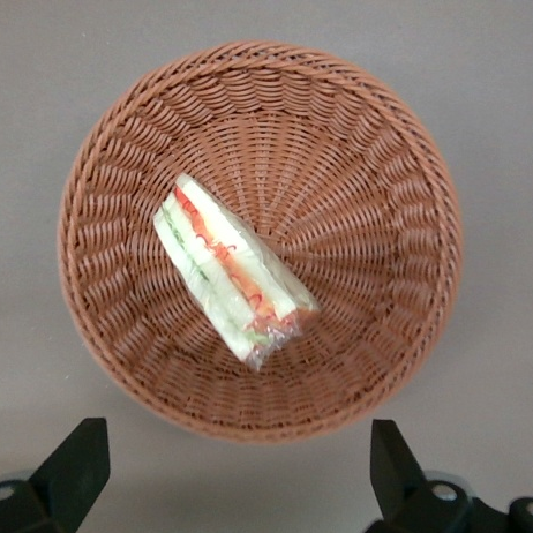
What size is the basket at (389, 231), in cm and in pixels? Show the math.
True size ≈ 28.9 cm
Edge pixels: (118, 100), (402, 384)
Size in the image = √((402 − 118)² + (384 − 100)²) = 402 px
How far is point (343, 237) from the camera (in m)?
0.361
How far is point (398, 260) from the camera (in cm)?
36.3
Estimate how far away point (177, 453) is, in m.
0.419
